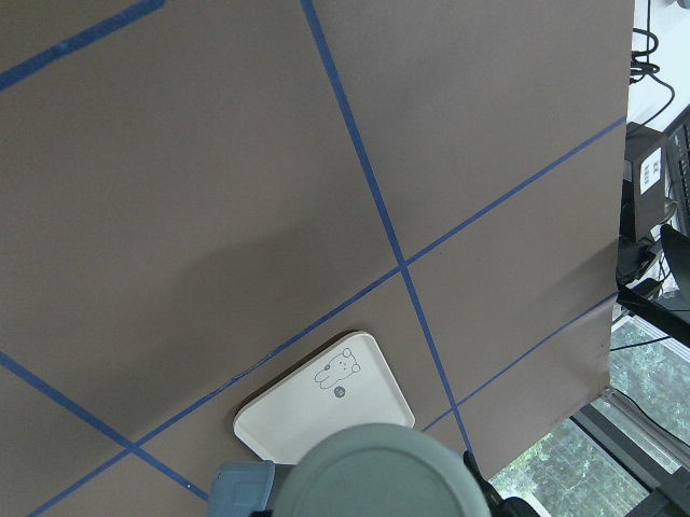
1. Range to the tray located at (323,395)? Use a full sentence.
Along the camera's viewing axis, the tray located at (323,395) is 71.5 centimetres out.
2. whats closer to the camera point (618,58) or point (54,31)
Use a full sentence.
In the depth comparison of point (618,58) and point (54,31), the closer one is point (54,31).
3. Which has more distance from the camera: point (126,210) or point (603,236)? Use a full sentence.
Given point (603,236) and point (126,210), the farther one from the lens is point (603,236).
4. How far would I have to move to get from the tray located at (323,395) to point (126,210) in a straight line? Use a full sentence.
The tray located at (323,395) and point (126,210) sit about 39.6 centimetres from each other.
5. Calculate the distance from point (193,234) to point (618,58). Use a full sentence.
Going straight from point (193,234) to point (618,58) covers 57.4 centimetres.
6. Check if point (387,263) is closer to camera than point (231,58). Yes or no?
no
